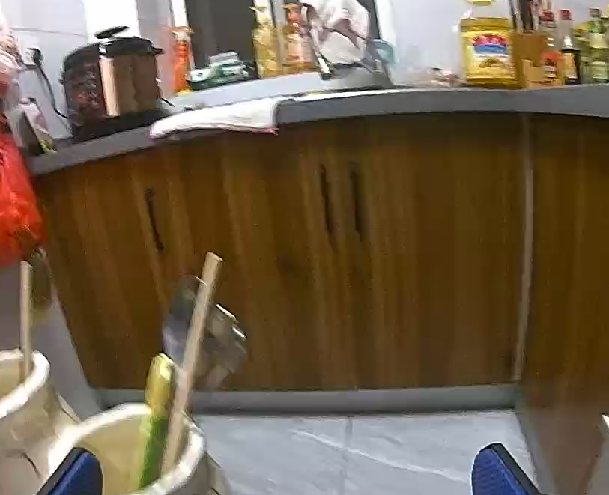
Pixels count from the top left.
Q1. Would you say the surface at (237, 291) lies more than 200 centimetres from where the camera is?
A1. No.

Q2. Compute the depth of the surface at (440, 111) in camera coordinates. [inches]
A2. Relative to the camera, the surface at (440, 111) sits at a depth of 35.5 inches.

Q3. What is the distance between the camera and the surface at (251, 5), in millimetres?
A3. The distance between the lens and the surface at (251, 5) is 1533 millimetres.

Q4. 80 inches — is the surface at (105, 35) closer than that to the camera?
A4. Yes.

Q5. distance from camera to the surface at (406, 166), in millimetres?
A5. The surface at (406, 166) lies at roughly 945 millimetres from the camera.

